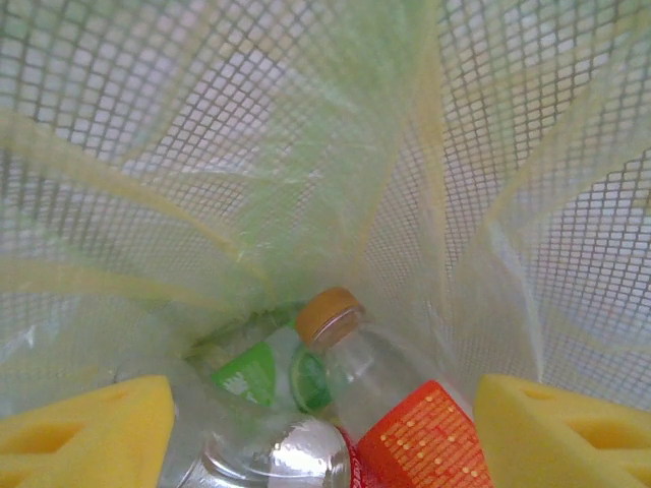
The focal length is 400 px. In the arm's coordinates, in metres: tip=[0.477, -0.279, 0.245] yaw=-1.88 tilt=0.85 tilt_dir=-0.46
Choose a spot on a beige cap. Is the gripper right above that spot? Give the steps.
Beige cap: at (331, 302)
Spot straight below the gripper: (276, 403)
Offset right in the picture ≈ 0.027 m
Offset up in the picture ≈ 0.054 m
Picture right, in the arm's axes = (cos(yaw), sin(yaw)) = (cos(-1.88), sin(-1.88)) = (-0.304, -0.953)
Picture up, in the arm's axes = (-sin(yaw), cos(yaw)) = (0.953, -0.304)
Move = offset right × picture right + offset up × picture up = 0.027 × (-0.304, -0.953) + 0.054 × (0.953, -0.304) = (0.043, -0.042) m
Target = tip + move = (0.477, -0.279) + (0.043, -0.042) = (0.520, -0.321) m
Distance to move = √(0.043² + (-0.042)²) = 0.060 m
Lined up (within 0.02 m)? 0.060 ≥ 0.02, so no
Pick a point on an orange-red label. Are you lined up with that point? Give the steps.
Orange-red label: at (423, 446)
Spot straight below the gripper: (276, 403)
Offset right in the picture ≈ 0.062 m
Offset up in the picture ≈ -0.020 m
Picture right, in the arm's axes = (cos(yaw), sin(yaw)) = (cos(-1.88), sin(-1.88)) = (-0.304, -0.953)
Picture up, in the arm's axes = (-sin(yaw), cos(yaw)) = (0.953, -0.304)
Move = offset right × picture right + offset up × picture up = 0.062 × (-0.304, -0.953) + (-0.020) × (0.953, -0.304) = (-0.038, -0.053) m
Target = tip + move = (0.477, -0.279) + (-0.038, -0.053) = (0.439, -0.332) m
Distance to move = √((-0.038)² + (-0.053)²) = 0.065 m
Lined up (within 0.02 m)? 0.065 ≥ 0.02, so no
